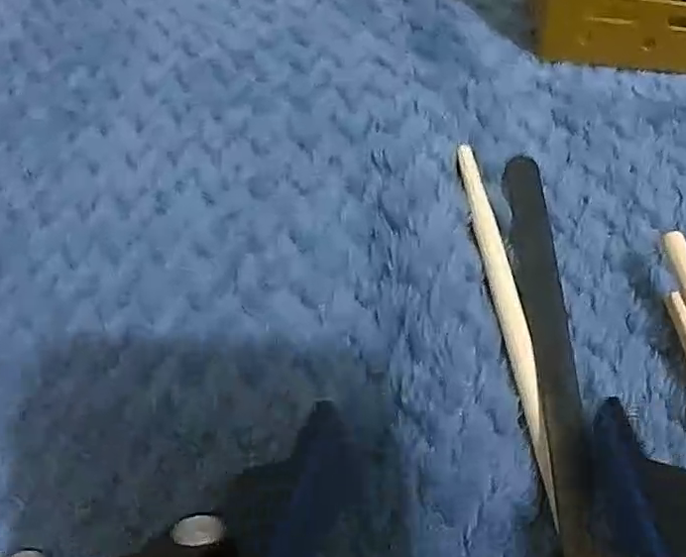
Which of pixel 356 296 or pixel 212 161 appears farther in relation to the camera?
pixel 212 161

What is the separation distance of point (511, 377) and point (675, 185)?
8.0 cm

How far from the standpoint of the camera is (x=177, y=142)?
19.4 centimetres

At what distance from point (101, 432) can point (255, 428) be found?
0.134 ft

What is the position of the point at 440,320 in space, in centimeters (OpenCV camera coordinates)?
(2.3, 1.0, 14.5)

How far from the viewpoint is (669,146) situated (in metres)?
0.17

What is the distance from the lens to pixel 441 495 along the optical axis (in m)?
0.12

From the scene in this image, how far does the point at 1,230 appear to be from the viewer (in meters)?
0.19

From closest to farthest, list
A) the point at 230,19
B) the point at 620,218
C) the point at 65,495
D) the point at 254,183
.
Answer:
1. the point at 65,495
2. the point at 620,218
3. the point at 254,183
4. the point at 230,19

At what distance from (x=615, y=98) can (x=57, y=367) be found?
0.618 feet

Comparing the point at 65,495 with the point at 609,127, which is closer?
the point at 65,495

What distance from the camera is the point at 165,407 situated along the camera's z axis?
14.3 cm

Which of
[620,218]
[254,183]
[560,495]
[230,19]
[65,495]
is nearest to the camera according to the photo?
[560,495]

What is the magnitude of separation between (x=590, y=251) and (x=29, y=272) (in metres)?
0.17

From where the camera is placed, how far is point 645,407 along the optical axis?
12.5 cm

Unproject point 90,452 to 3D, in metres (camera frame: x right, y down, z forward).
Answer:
(-0.064, 0.042, 0.139)

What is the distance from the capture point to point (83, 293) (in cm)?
16.6

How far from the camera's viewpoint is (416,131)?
7.16 inches

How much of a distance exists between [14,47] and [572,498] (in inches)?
11.74

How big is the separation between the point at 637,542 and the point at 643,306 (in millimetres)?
78

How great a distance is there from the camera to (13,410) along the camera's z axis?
0.486 ft

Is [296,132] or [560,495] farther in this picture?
[296,132]

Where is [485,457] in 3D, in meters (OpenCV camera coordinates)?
(0.030, 0.039, 0.125)
